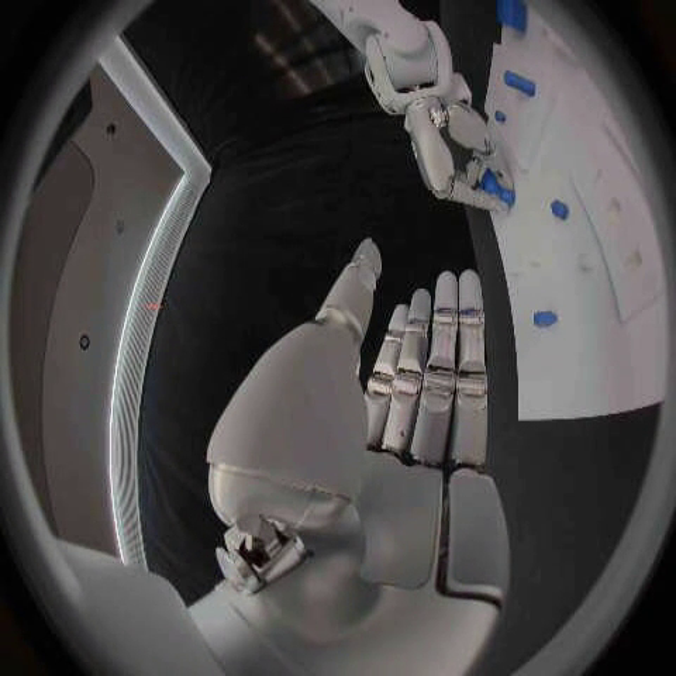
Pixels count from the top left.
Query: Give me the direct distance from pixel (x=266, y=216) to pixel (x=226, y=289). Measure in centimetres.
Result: 37.1 cm
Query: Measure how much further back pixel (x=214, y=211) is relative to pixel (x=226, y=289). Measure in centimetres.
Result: 23.2 cm
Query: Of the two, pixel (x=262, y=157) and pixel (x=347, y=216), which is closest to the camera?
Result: Pixel (x=347, y=216)
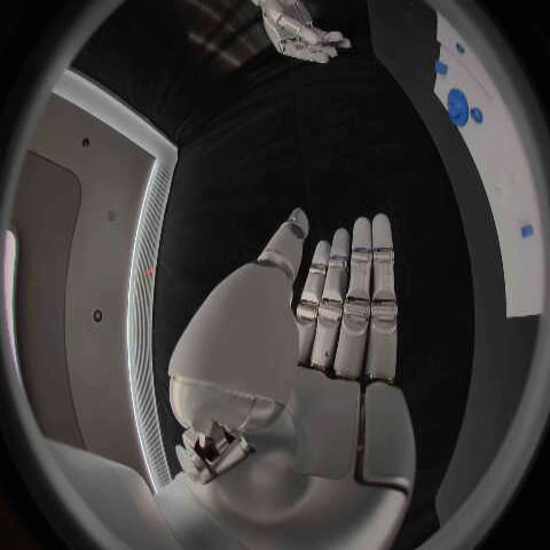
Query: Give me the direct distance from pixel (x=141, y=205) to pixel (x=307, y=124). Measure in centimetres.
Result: 138.1 cm
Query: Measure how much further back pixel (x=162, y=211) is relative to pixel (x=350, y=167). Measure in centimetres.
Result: 57.9 cm
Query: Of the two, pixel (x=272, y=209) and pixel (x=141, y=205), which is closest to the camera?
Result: Pixel (x=272, y=209)
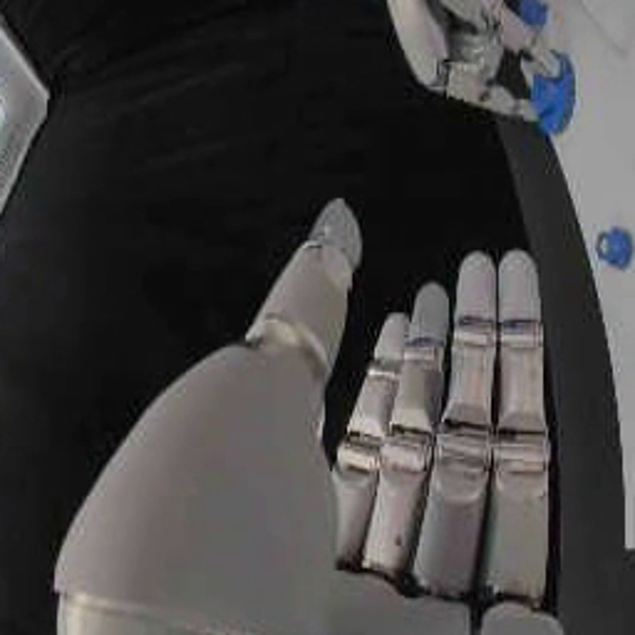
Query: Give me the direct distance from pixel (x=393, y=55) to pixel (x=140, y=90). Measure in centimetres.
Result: 90.0 cm
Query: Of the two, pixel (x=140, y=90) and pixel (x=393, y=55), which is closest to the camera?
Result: Pixel (x=393, y=55)
